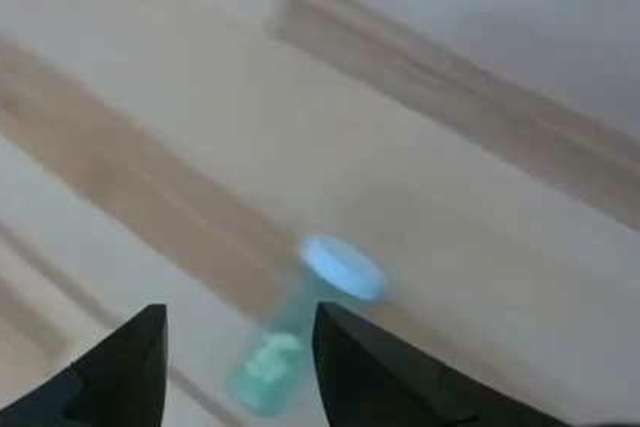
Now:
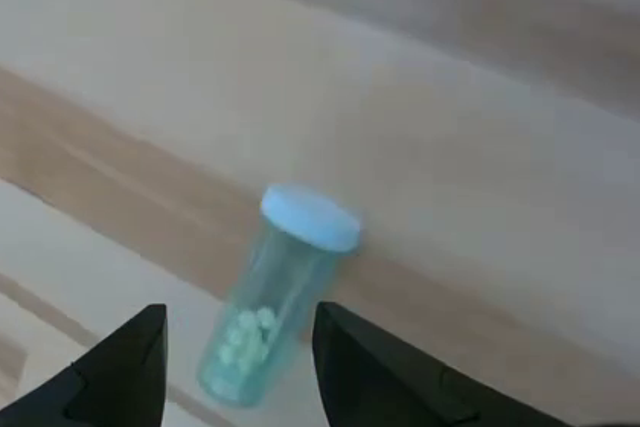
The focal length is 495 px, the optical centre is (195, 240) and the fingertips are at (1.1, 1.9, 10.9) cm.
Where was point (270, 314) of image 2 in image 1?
[295, 341]
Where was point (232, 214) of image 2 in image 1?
[272, 250]
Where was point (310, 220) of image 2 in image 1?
[340, 267]
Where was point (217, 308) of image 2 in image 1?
[247, 328]
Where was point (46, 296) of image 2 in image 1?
[92, 292]
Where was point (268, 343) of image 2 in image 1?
[291, 365]
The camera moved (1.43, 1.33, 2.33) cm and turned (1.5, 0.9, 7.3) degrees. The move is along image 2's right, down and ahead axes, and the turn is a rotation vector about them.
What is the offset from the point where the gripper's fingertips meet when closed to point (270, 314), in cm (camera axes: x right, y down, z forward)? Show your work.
Same point in image 1: (295, 341)
Lens distortion: small
Corrected for the turn = (295, 341) rotated by (-1.5, -0.9, -7.3) degrees = (300, 341)
Parallax in x = 300 − 270 = 30 px
Pixels from centre = 300 − 195 = 105 px
Depth = (focal length × move right − pixels from centre × move ahead) ÷ parallax = (495 × 1.43 − 105 × 2.33) ÷ 30 = (707.85 − 244.65) ÷ 30 = 463.2 ÷ 30 = 15.4 cm
Right of the camera = (x − centre x) × depth ÷ focal length = (270 − 195) × 15.4 ÷ 495 = 2.3 cm
Down from the camera = (y − centre y) × depth ÷ focal length = (314 − 240) × 15.4 ÷ 495 = 2.3 cm
From the fingertips = (right, down, depth) − fingertips = (2.3, 2.3, 15.4) − (1.1, 1.9, 10.9) = (1.2, 0.4, 4.5) cm
Between the fingers? no
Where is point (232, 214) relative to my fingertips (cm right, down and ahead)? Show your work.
Same point in image 1: (272, 250)
Lens distortion: small
Corrected for the turn = (272, 250) rotated by (-1.5, -0.9, -7.3) degrees = (266, 254)
Parallax in y = 254 − 214 = 40 px
Pixels from centre = 254 − 240 = 14 px
Depth = (focal length × move down − pixels from centre × move ahead) ÷ parallax = (495 × 1.33 − 14 × 2.33) ÷ 40 = (658.35 − 32.62) ÷ 40 = 625.73 ÷ 40 = 15.6 cm
Right of the camera = (x − centre x) × depth ÷ focal length = (232 − 195) × 15.6 ÷ 495 = 1.2 cm
Down from the camera = (y − centre y) × depth ÷ focal length = (214 − 240) × 15.6 ÷ 495 = -0.8 cm
From the fingertips = (right, down, depth) − fingertips = (1.2, -0.8, 15.6) − (1.1, 1.9, 10.9) = (0.1, -2.7, 4.7) cm
Between the fingers? no
